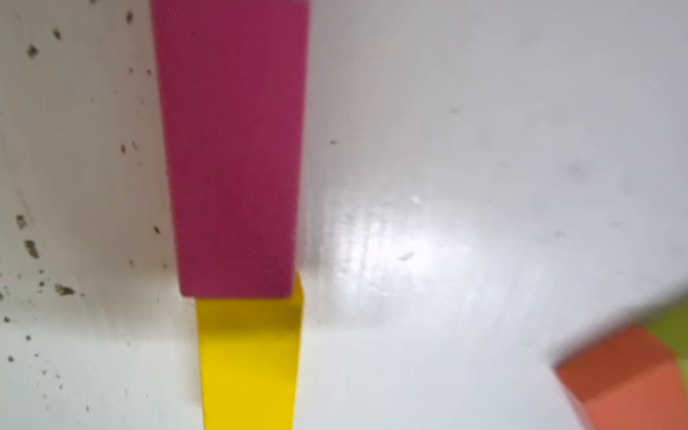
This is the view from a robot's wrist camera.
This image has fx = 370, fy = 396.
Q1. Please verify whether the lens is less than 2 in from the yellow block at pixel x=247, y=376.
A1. No.

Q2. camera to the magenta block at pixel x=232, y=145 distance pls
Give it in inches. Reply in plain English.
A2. Measured from the camera, the magenta block at pixel x=232, y=145 is 3.0 in away.

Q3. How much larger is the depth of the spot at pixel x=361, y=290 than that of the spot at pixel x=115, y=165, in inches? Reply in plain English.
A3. The depth gap between the spot at pixel x=115, y=165 and the farther spot at pixel x=361, y=290 is 1.2 in.

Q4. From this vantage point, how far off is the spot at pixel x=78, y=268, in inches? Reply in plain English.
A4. Seen from the camera, the spot at pixel x=78, y=268 lies at a depth of 3.6 in.

